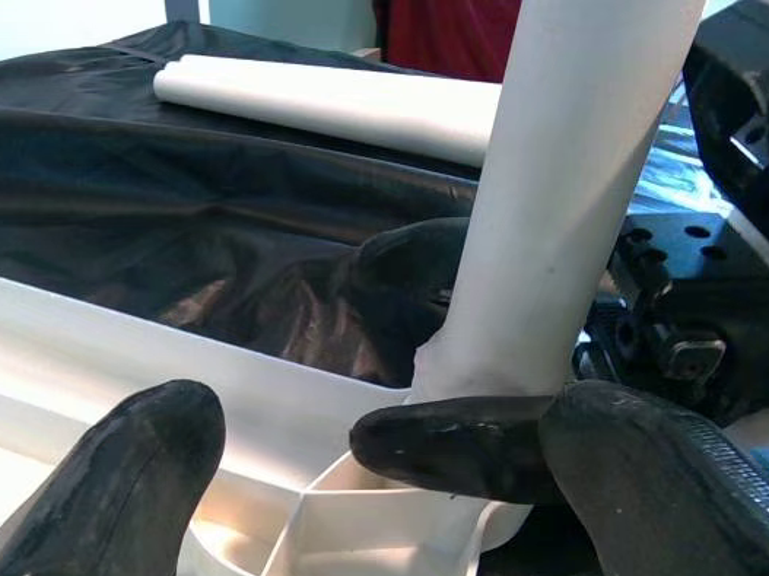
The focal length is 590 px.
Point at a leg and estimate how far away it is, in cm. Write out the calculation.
Pixel: (562, 219)
Edges: (481, 179), (622, 221)
Span in pixels = √((622 − 481)² + (221 − 179)²) = 147 px
Physical span ≈ 3.3 cm
Depth = focal length × physical span ÷ span in pixels = 590 × 3.3 ÷ 147 = 13.2 cm
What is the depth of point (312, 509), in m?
0.161
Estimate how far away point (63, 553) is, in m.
0.058
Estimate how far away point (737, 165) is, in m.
0.126
